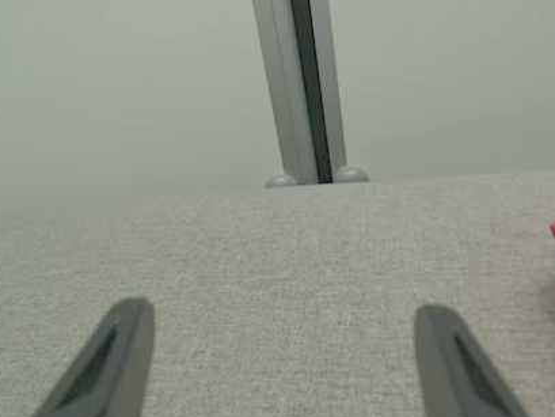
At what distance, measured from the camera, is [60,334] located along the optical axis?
30.4 cm

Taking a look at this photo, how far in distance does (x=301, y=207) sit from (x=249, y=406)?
0.185 meters

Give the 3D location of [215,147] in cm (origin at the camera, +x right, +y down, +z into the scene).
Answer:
(-6.9, -6.7, 75.2)

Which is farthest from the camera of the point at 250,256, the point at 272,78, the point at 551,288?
the point at 272,78

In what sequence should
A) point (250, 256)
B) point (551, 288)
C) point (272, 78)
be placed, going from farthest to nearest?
1. point (272, 78)
2. point (250, 256)
3. point (551, 288)

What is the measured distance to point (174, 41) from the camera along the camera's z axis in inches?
27.89

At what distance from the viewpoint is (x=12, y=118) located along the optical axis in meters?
0.779

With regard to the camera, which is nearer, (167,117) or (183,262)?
(183,262)

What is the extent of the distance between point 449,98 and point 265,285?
1.462ft

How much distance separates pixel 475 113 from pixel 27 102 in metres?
0.486

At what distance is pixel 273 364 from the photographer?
259 mm

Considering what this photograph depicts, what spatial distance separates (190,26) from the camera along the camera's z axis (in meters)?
0.698

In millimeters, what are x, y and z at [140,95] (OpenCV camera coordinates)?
(-147, -120, 740)

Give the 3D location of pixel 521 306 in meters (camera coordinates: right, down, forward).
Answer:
(0.100, 0.040, 0.268)

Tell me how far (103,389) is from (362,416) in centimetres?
15.8

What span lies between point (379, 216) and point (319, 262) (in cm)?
6.3

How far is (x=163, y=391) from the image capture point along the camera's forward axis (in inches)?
10.02

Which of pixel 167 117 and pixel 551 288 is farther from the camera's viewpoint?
pixel 167 117

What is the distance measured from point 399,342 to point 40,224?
282mm

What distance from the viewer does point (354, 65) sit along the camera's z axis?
2.290 ft

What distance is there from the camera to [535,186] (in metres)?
0.385

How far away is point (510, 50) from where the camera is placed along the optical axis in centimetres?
66.0
